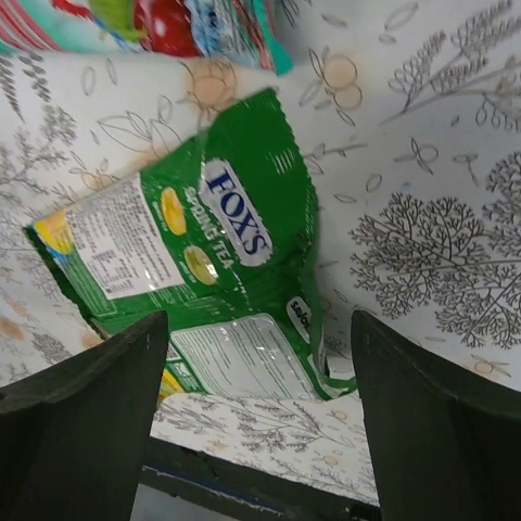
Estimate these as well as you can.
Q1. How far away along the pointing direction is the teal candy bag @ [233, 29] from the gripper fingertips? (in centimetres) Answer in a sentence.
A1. Only counting the approach direction, the teal candy bag @ [233, 29] is forward of the fingertip plane by 4.2 centimetres.

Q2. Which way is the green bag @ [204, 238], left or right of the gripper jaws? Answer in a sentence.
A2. To line up with the green bag @ [204, 238], the gripper must shift left.

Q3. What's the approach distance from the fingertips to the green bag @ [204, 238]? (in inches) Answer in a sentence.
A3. The forward distance from the fingertips along the approach axis to the green bag @ [204, 238] is 1.2 inches.

